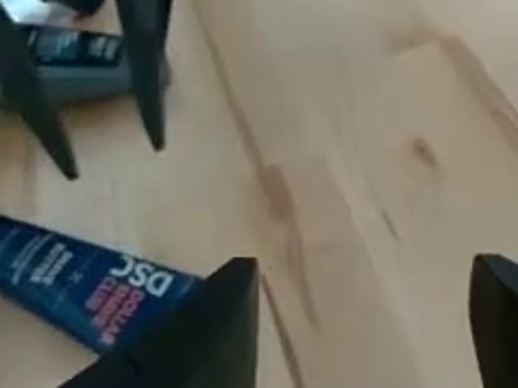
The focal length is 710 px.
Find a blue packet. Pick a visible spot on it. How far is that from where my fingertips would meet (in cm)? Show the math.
Where the fingertips would meet: pixel (380, 294), depth: about 10.9 cm
Blue packet: pixel (90, 288), depth: about 26.8 cm
Ahead = object depth - fingertip depth = 26.8 - 10.9 = 15.9 cm
Right of the fingertips: about -9.4 cm
Down from the fingertips: about 2.5 cm
Total distance = sqrt(ahead^2 + right^2 + down^2) = sqrt(15.9^2 + (-9.4)^2 + 2.5^2) = 18.6 cm
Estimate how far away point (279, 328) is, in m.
0.264
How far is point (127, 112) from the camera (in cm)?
36.1
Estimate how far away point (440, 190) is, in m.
0.297
